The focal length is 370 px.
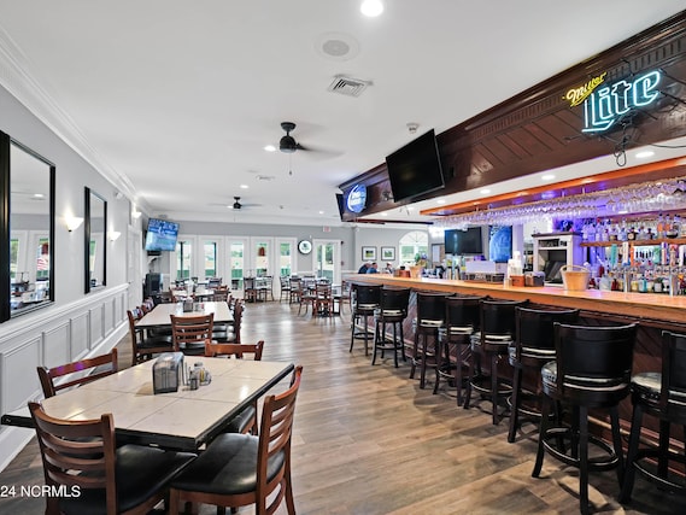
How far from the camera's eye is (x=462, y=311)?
3756mm

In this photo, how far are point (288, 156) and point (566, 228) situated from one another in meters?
5.61

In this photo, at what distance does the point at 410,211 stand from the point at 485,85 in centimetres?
505

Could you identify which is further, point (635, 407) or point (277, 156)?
point (277, 156)

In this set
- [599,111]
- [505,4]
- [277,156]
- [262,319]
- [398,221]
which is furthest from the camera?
[398,221]

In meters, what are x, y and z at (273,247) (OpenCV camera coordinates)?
(-2.55, -0.36, 13.64)

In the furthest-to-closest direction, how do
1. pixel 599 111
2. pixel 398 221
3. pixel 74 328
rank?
1. pixel 398 221
2. pixel 74 328
3. pixel 599 111

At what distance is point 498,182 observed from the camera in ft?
12.7

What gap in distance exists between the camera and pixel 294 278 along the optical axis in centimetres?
1211

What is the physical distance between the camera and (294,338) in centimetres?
697

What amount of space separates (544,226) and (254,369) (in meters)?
7.57

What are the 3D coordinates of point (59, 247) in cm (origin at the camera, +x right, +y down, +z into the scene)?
(-301, -10, 404)

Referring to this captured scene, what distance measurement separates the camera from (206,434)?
149 centimetres

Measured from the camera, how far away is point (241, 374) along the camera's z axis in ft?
7.35

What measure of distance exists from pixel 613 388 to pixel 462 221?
484 centimetres

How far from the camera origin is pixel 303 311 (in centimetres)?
1049

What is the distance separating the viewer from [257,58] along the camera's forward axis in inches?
112

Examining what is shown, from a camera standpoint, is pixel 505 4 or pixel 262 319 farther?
pixel 262 319

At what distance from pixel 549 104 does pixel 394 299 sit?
2.90 m

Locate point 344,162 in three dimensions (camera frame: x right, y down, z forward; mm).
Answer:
(26, -1487, 5742)

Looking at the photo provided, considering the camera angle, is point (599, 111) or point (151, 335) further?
point (151, 335)

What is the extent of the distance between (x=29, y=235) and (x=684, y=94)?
5.11 meters

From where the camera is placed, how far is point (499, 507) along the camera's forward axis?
2.18 meters
